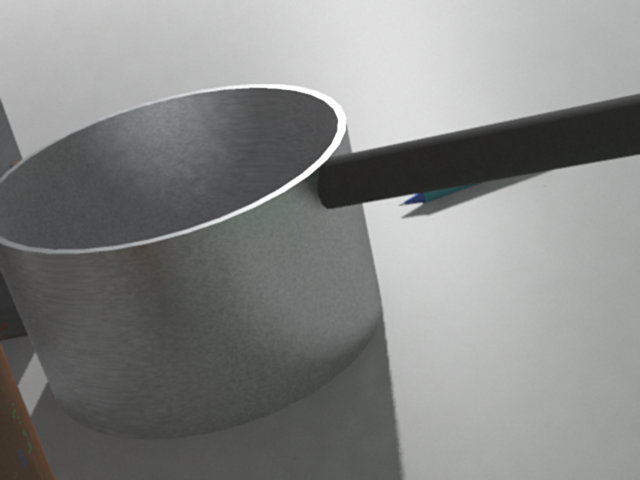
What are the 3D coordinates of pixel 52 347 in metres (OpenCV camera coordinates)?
(-0.116, 0.047, 0.525)

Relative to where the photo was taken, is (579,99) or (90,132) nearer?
(90,132)

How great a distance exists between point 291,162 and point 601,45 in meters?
0.301

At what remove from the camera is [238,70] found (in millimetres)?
948

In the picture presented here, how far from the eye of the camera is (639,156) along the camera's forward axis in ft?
2.167

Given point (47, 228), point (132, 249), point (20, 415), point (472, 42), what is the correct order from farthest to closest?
point (472, 42)
point (47, 228)
point (132, 249)
point (20, 415)

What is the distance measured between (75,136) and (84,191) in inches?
1.14

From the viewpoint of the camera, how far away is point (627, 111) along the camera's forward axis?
42.9cm

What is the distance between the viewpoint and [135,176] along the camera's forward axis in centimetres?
63.5

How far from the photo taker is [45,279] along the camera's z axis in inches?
19.59

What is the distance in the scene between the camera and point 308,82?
2.909ft

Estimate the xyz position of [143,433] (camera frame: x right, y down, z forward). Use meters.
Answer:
(-0.076, 0.084, 0.524)

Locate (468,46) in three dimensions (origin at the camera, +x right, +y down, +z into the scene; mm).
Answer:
(108, -140, 878)

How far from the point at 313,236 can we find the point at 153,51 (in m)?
0.579

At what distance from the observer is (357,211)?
544mm

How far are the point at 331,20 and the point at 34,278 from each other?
56.1cm

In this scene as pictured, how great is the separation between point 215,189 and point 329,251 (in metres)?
0.144

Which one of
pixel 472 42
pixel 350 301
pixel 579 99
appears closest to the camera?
pixel 350 301

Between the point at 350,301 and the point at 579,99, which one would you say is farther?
the point at 579,99

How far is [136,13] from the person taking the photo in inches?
46.19

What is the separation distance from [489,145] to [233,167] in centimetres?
20.9

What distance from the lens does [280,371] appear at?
516mm

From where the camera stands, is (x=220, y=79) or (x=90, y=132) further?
(x=220, y=79)
